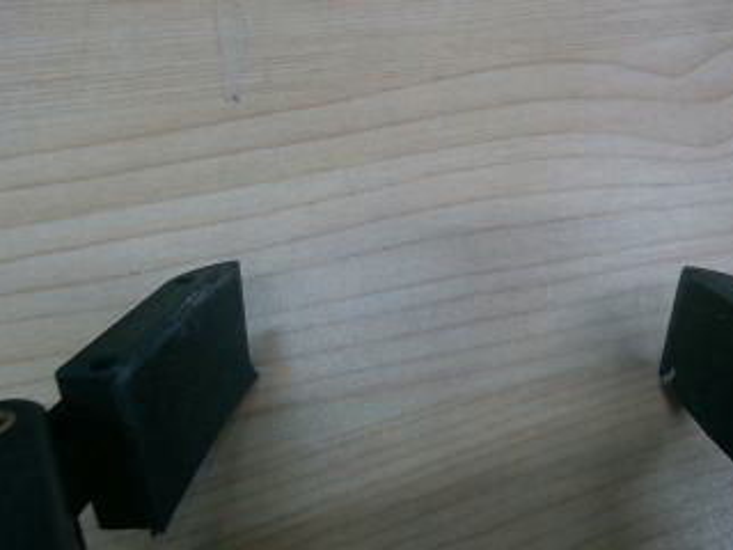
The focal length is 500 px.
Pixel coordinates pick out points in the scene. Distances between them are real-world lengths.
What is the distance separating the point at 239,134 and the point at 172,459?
0.284 feet

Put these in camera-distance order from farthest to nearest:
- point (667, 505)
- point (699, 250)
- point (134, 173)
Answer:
point (134, 173), point (699, 250), point (667, 505)

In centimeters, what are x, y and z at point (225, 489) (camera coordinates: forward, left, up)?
(9.4, 2.6, -4.0)

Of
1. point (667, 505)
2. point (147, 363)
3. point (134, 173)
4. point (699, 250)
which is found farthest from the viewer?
point (134, 173)

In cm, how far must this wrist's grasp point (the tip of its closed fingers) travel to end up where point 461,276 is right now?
0.8

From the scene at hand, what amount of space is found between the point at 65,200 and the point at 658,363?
5.51 inches

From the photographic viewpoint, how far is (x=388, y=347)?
0.339 feet

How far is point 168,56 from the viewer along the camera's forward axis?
145 millimetres

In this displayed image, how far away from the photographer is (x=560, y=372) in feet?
0.321

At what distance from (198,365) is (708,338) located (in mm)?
79

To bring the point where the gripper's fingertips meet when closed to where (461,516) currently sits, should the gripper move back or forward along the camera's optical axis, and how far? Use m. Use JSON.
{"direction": "back", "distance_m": 0.024}

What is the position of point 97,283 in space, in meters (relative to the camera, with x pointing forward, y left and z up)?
(0.115, 0.059, -0.002)

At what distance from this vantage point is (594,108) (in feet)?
0.417

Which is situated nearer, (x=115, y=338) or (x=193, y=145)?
(x=115, y=338)

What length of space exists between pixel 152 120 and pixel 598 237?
0.117 meters

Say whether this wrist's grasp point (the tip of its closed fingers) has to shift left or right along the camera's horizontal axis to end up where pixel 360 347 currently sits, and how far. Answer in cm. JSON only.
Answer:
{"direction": "left", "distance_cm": 2.1}

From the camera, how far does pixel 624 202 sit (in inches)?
4.48

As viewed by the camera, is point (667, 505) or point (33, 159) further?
point (33, 159)

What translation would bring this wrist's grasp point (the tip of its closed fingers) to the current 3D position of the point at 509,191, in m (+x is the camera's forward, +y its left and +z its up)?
(0.005, -0.015, 0.028)

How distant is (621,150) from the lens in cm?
12.1

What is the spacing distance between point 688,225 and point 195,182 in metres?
0.118

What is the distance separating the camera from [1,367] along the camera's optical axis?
0.108m

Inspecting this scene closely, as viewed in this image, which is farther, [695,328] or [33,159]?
[33,159]

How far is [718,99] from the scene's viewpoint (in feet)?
0.412

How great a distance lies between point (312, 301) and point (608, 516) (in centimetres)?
7.1

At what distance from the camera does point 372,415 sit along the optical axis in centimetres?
9.7

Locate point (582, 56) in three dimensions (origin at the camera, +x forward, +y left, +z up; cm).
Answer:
(13.5, -6.1, 6.2)
